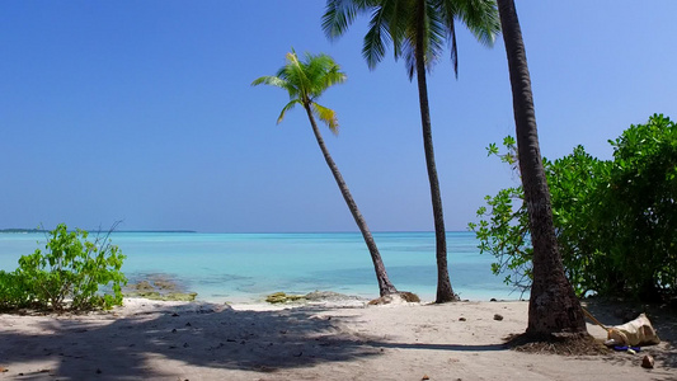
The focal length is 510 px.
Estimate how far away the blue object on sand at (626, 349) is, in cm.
575.0
